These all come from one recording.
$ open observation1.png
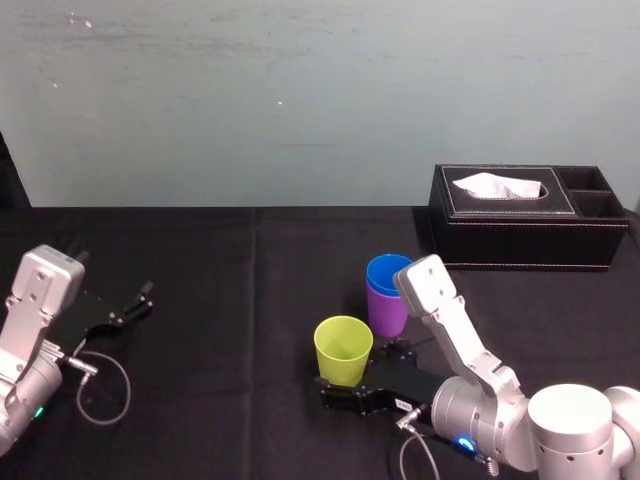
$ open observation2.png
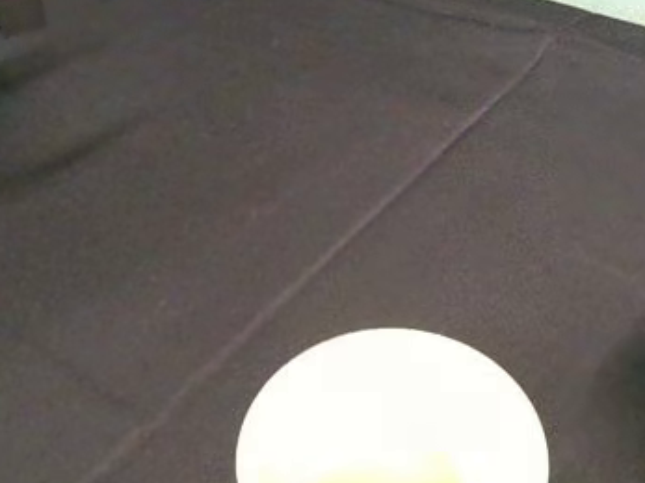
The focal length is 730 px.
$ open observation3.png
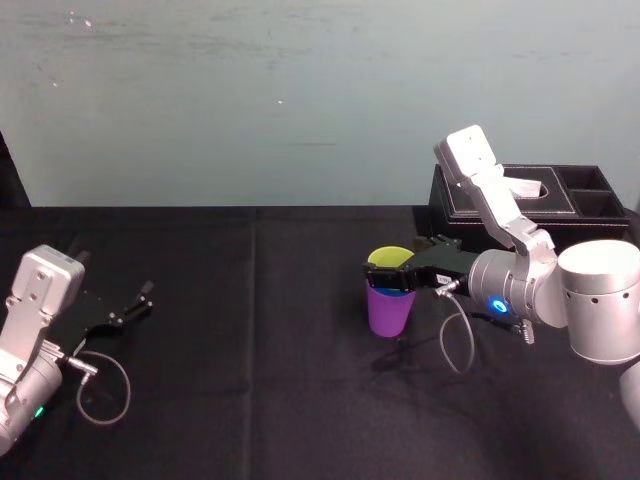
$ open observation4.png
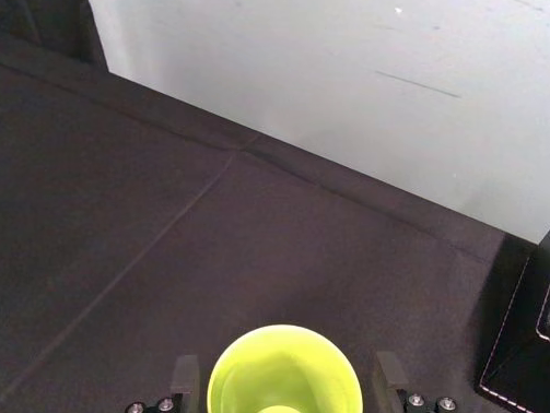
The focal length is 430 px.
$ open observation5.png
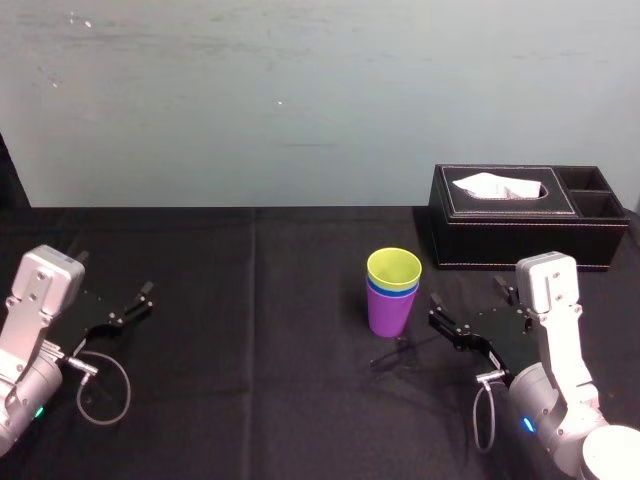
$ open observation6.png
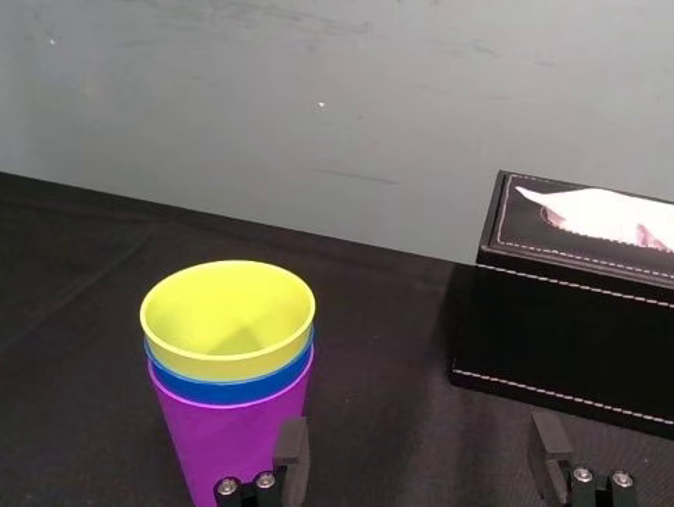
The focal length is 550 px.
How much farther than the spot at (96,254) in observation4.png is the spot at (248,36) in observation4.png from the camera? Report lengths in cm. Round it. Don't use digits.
thirty-eight centimetres

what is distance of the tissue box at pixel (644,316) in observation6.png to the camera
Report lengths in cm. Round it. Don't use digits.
twenty-six centimetres

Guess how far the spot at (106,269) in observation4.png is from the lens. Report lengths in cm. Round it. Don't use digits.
thirty-four centimetres

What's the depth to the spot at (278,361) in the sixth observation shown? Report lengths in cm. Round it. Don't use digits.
twenty centimetres

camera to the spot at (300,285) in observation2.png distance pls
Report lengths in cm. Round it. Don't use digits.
thirty centimetres

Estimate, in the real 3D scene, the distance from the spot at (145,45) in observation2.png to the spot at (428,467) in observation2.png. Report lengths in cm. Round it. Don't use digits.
thirty-five centimetres

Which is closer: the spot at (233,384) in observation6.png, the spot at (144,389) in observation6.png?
the spot at (233,384) in observation6.png

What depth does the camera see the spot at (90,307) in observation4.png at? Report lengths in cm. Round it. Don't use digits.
thirty-two centimetres

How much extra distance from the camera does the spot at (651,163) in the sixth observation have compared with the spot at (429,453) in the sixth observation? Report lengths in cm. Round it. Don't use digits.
thirty-two centimetres

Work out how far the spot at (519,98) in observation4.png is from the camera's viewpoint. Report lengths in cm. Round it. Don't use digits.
fifty-five centimetres

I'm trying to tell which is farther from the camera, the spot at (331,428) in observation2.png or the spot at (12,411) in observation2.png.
the spot at (12,411) in observation2.png

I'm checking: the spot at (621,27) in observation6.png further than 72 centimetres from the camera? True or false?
false

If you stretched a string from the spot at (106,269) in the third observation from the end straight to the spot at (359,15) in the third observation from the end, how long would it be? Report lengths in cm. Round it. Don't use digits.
forty-eight centimetres

